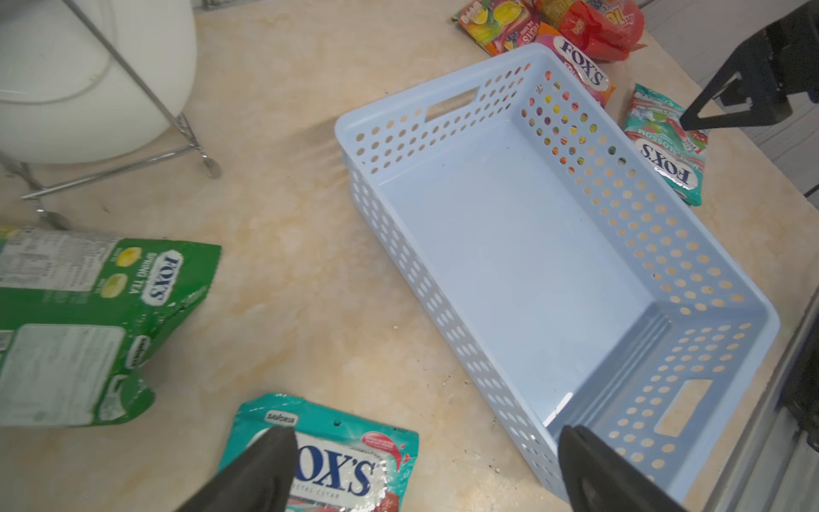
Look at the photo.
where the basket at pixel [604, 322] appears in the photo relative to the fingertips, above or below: above
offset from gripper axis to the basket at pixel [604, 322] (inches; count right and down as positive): 8, 4
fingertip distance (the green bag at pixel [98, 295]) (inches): 10
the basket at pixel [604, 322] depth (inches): 12
